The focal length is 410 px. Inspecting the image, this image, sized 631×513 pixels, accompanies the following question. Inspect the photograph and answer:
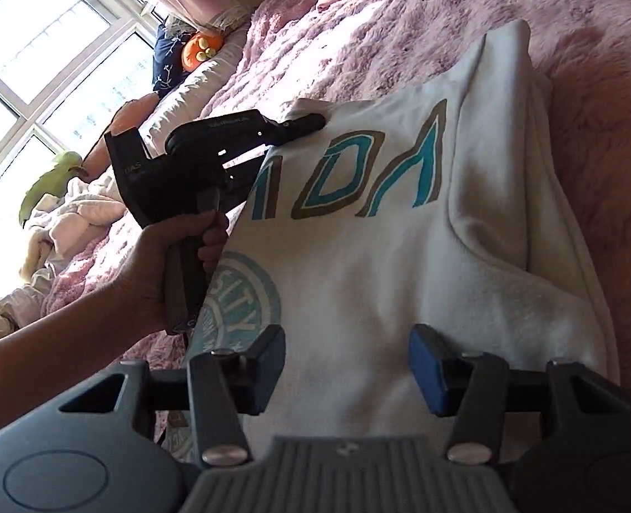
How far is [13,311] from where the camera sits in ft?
3.131

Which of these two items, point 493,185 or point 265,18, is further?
point 265,18

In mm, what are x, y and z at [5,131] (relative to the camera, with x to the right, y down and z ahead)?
(-1544, -580, 1566)

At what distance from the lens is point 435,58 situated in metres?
0.344

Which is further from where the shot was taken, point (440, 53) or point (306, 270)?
point (440, 53)

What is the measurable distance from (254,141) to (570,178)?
24.2 cm

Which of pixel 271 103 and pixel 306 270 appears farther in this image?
pixel 271 103

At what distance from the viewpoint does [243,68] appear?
4.643 ft

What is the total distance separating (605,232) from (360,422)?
4.62 inches

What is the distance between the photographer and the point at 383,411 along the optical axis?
0.131 meters

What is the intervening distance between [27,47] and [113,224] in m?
1.479

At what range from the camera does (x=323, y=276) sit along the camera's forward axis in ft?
0.725

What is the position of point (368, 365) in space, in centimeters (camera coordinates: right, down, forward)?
(2.0, 4.3, 16.0)

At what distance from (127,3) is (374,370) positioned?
100.56 inches

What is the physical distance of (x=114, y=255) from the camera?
831mm

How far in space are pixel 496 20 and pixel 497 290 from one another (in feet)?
0.973

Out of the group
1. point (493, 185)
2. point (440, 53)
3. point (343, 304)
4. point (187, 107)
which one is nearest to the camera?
point (493, 185)

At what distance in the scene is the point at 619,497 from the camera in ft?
0.131

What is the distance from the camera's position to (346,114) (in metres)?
0.328

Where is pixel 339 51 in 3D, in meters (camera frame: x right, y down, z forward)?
(0.034, -0.311, 0.582)

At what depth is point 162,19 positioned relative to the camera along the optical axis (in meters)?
2.013

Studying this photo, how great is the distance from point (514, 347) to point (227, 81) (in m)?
1.548

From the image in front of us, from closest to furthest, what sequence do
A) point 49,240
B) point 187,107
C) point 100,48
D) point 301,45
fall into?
point 301,45, point 49,240, point 187,107, point 100,48
